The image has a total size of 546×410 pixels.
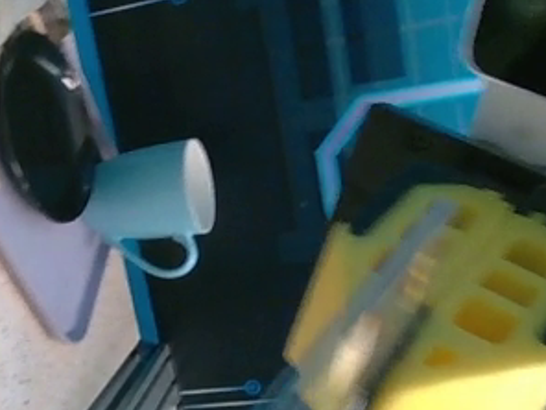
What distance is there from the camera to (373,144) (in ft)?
0.667

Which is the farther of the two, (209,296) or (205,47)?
(209,296)

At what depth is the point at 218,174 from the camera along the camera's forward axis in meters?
0.753

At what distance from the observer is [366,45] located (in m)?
0.704

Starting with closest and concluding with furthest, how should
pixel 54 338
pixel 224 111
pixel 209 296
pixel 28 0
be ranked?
pixel 28 0 → pixel 54 338 → pixel 224 111 → pixel 209 296

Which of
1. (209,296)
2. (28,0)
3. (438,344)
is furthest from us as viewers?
(209,296)

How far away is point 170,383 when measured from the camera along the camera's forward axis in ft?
2.608

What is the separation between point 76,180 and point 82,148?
0.032 metres

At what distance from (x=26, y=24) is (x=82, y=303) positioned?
229 mm

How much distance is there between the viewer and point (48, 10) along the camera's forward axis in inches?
22.29

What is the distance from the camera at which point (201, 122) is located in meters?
0.743

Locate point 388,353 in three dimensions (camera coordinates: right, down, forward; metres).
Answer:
(0.020, 0.027, 0.131)

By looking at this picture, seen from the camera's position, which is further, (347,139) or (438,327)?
(347,139)

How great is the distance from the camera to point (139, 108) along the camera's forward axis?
0.747 meters

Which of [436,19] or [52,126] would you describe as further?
[436,19]

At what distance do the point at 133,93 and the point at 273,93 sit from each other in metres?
0.147

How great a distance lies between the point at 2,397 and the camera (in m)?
0.466

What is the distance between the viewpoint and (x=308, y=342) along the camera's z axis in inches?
5.89

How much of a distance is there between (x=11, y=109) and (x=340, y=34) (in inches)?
13.36

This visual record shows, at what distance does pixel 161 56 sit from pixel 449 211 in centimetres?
60.9

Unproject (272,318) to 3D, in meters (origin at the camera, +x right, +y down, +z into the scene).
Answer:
(-0.002, 0.123, 0.781)

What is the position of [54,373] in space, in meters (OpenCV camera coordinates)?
(-0.169, 0.131, 0.539)

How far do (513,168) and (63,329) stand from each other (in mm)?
446
